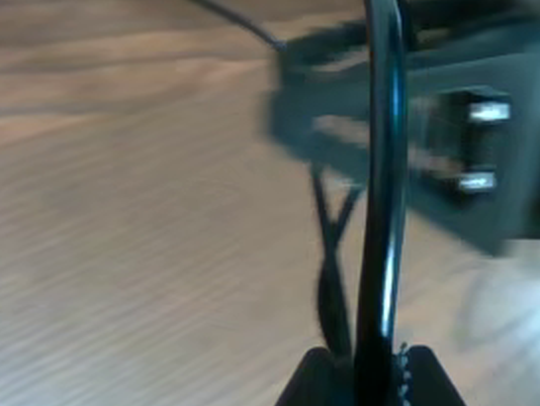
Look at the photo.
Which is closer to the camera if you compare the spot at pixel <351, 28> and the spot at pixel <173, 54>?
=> The spot at pixel <351, 28>
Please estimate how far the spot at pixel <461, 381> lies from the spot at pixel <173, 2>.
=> Roughly 29.7 centimeters
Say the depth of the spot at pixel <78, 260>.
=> Roughly 30.0 centimeters
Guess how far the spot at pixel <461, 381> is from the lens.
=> Roughly 42.2 centimeters
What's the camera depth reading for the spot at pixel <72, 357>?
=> Roughly 29.7 centimeters
